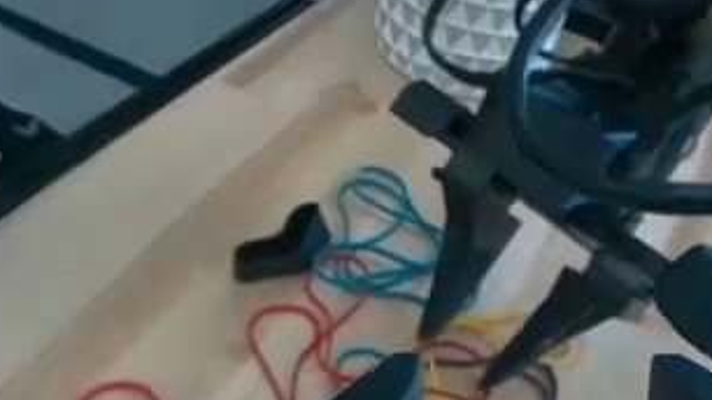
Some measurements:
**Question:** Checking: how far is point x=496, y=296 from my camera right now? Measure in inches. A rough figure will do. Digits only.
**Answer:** 15

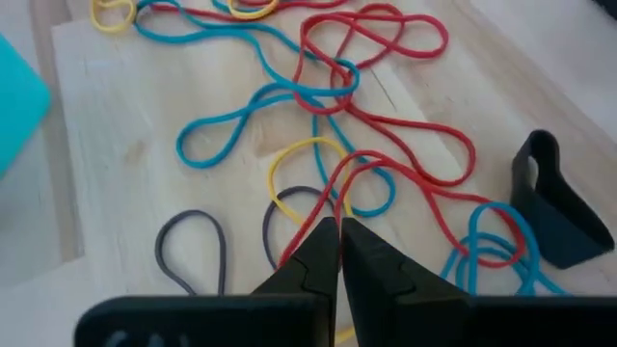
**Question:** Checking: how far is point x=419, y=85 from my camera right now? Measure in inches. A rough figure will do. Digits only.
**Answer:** 7

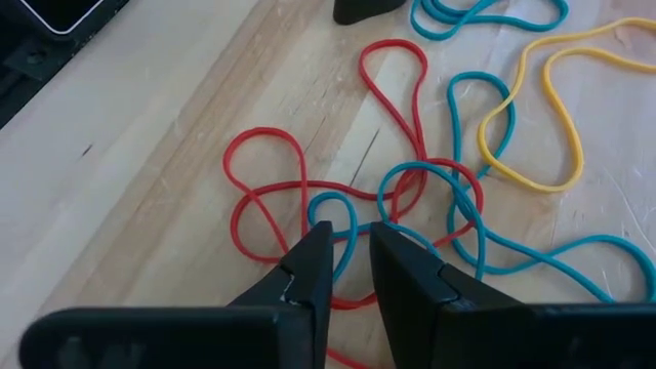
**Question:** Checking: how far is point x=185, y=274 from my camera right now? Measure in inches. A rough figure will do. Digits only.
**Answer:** 5

